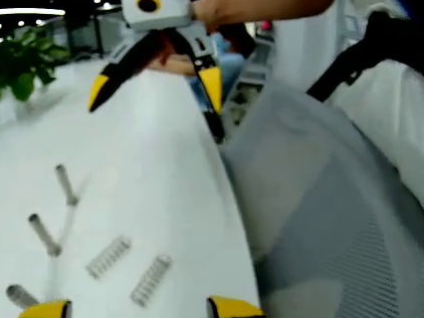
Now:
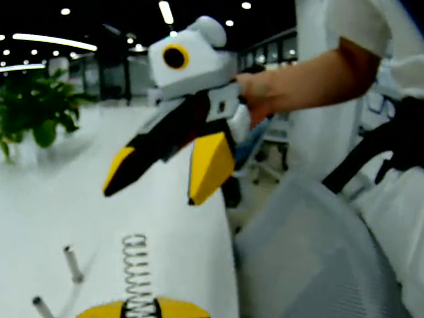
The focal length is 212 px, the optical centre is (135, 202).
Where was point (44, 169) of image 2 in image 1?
[25, 121]
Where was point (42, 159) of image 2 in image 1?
[21, 114]
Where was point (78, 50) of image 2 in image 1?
[44, 16]
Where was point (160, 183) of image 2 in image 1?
[143, 114]
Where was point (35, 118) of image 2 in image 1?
[11, 74]
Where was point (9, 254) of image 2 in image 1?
[0, 197]
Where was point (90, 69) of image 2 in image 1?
[57, 33]
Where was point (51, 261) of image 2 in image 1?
[43, 192]
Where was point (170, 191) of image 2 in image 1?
[154, 119]
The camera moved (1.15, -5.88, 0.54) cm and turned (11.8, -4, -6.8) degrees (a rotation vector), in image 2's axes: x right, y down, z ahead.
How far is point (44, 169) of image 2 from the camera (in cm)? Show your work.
Same point in image 1: (25, 121)
Lens distortion: too large to triangulate
Estimated depth ≈ 58.8 cm
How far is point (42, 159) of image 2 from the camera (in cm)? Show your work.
Same point in image 1: (21, 114)
Lens distortion: too large to triangulate
Estimated depth ≈ 63.3 cm
